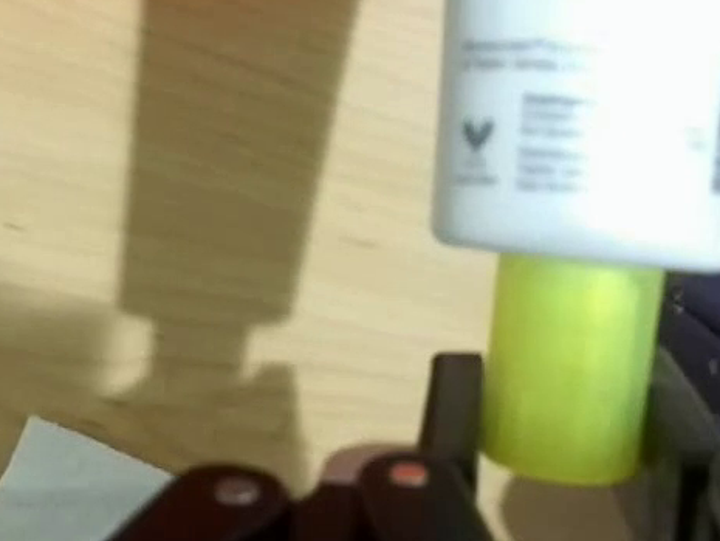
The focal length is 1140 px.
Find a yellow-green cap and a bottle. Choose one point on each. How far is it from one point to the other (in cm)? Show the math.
Yellow-green cap: pixel (570, 368), depth ≈ 15.1 cm
Bottle: pixel (609, 84), depth ≈ 14.0 cm
Difference across the image ≈ 3.6 cm
Depth difference = 15.1 - 14.0 = 1.1 cm
Total distance = √(difference across the image² + depth difference²) = √(3.6² + 1.1²) = 3.8 cm
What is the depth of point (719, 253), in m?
0.150
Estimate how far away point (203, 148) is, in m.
0.280
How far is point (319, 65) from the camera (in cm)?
27.7
